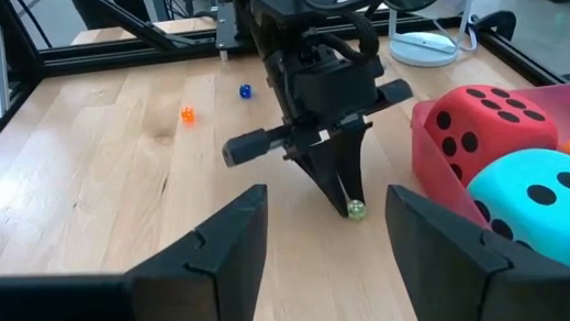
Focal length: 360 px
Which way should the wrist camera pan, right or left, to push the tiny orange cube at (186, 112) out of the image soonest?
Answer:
Right
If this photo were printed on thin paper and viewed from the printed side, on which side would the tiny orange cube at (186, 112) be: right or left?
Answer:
Left
